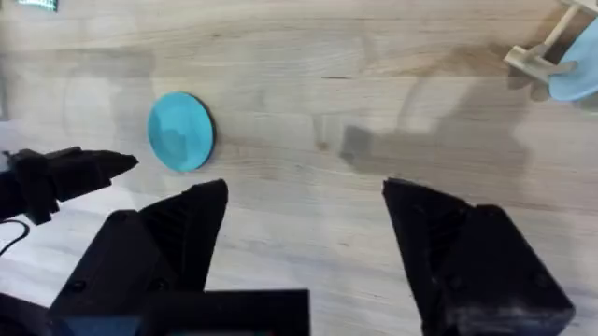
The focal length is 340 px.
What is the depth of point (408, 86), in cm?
38.4
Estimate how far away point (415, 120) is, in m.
0.39
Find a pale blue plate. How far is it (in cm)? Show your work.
Location: (179, 122)
Edges: (171, 94), (190, 170)
Apparent size = √((190 − 171)² + (170 − 94)²) = 78 px
Actual size ≈ 11.3 cm
Depth = focal length × actual size ÷ apparent size = 340 × 11.3 ÷ 78 = 49.3 cm
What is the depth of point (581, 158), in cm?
33.8
